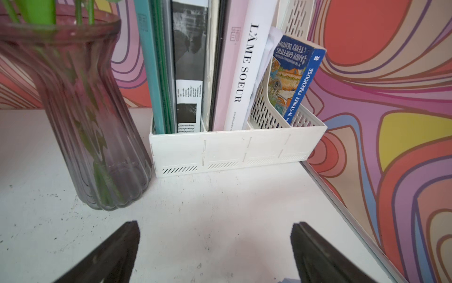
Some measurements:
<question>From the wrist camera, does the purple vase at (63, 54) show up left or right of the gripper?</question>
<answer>Left, as far as I can tell.</answer>
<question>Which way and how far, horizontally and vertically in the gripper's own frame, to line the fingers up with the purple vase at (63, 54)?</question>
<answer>It's 113 mm to the left and 89 mm up in the gripper's frame.</answer>
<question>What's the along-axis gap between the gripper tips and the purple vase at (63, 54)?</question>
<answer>Close to 64 mm.</answer>
